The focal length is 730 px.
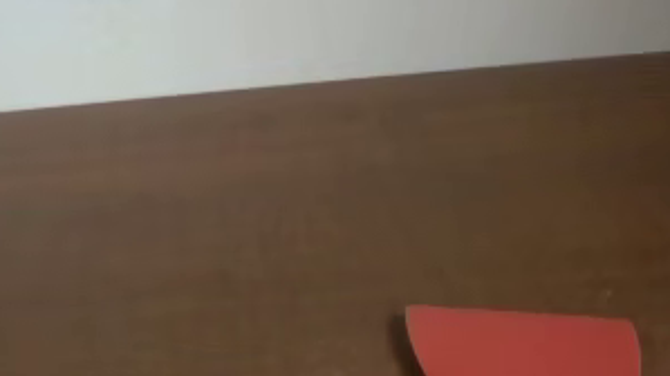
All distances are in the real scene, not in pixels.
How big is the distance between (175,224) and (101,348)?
113 millimetres

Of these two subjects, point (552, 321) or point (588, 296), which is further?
point (588, 296)

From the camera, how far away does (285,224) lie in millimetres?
447

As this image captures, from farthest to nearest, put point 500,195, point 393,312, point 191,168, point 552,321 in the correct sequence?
1. point 191,168
2. point 500,195
3. point 393,312
4. point 552,321

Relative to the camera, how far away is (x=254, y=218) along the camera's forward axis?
0.45m

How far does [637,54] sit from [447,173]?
0.884 ft

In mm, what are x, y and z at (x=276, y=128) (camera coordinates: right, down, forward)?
(-46, -46, 561)

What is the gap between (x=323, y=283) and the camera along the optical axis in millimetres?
397

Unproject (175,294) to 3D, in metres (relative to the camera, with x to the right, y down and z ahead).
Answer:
(-0.087, 0.058, 0.388)

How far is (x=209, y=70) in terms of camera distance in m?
0.61

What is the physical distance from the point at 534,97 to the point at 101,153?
13.28 inches

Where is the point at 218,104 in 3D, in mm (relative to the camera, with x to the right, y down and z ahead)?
(-98, -70, 601)

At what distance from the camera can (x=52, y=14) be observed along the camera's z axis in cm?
56.8

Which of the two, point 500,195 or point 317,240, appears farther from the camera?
point 500,195

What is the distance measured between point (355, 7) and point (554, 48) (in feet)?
0.58

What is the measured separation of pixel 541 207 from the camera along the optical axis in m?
0.46

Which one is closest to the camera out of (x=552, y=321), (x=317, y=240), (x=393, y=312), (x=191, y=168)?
(x=552, y=321)

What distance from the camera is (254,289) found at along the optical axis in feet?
1.29

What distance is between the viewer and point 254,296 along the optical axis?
38.7cm

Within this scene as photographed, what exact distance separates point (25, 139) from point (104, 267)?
20.1 cm

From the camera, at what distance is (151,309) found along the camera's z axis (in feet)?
1.24

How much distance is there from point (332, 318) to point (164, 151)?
0.22 metres

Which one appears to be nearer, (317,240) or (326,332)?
(326,332)
